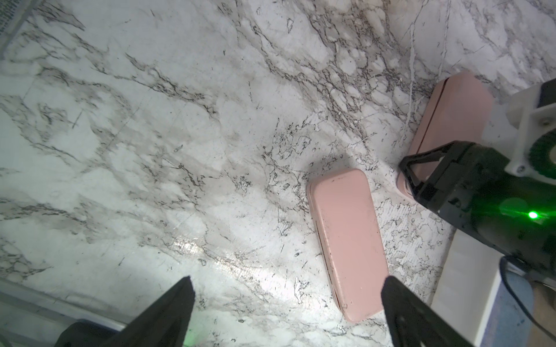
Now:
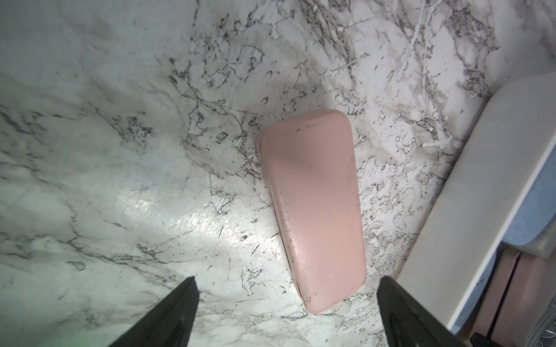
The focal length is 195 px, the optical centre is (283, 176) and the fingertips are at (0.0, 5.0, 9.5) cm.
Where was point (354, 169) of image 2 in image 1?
[373, 207]
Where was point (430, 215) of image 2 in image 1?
[450, 251]
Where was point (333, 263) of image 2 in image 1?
[363, 277]
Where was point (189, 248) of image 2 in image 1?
[262, 258]
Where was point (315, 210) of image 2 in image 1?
[346, 232]
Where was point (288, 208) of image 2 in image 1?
[328, 230]
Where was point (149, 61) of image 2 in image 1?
[253, 148]
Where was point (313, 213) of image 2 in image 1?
[345, 235]
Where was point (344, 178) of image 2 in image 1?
[365, 211]
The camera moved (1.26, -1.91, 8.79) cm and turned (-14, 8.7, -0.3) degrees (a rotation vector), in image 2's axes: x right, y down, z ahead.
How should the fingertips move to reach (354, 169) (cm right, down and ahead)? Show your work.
Match in image 1: (373, 207)
Lens distortion: small
Corrected for the turn = (373, 207) rotated by (14, -8.7, 0.3) degrees = (338, 159)
Shift in x = 338 - 354 = -16 px
Pixels from centre = 338 - 283 = 55 px
Depth = (focal length × move right - pixels from centre × move ahead) / shift = (195 × 1.26 - 55 × 8.79) / (-16) = (245.7 - 483.45) / (-16) = -237.75 / (-16) = 14.9 cm
Right of the camera = (x - centre x) × depth / focal length = (354 - 283) × 14.9 / 195 = 5.4 cm
Down from the camera = (y - centre y) × depth / focal length = (169 - 176) × 14.9 / 195 = -0.5 cm
From the fingertips = (right, down, depth) - fingertips = (5.4, -0.5, 14.9) - (0.0, 5.0, 9.5) = (5.4, -5.5, 5.4) cm
Between the fingers? no
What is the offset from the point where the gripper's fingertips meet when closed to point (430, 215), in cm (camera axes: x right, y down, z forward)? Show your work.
Match in image 1: (450, 251)
Lens distortion: small
Corrected for the turn = (450, 251) rotated by (14, -8.7, 0.3) degrees = (397, 196)
Shift in x = 397 - 430 = -33 px
Pixels from centre = 397 - 283 = 114 px
Depth = (focal length × move right - pixels from centre × move ahead) / shift = (195 × 1.26 - 114 × 8.79) / (-33) = (245.7 - 1002.06) / (-33) = -756.36 / (-33) = 22.9 cm
Right of the camera ≈ 17.4 cm
Down from the camera ≈ 4.3 cm
From the fingertips = (right, down, depth) - fingertips = (17.4, 4.3, 22.9) - (0.0, 5.0, 9.5) = (17.4, -0.7, 13.4) cm
Between the fingers? no
